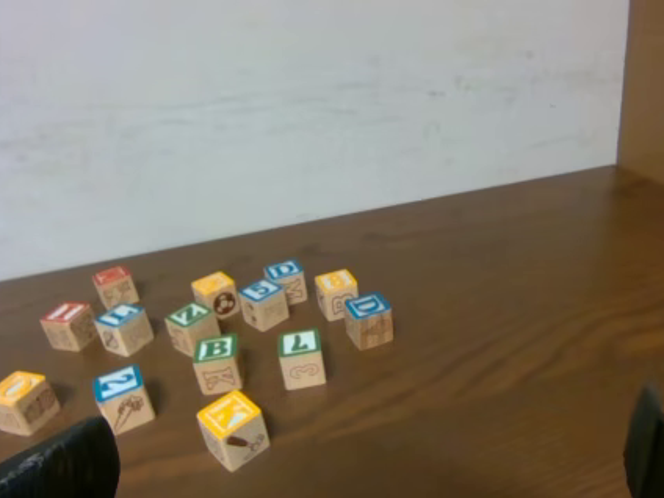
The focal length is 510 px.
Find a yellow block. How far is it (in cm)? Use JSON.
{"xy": [234, 409], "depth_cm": 31.0}
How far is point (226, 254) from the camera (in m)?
0.570
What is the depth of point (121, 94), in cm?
51.3
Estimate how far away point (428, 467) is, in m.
0.298
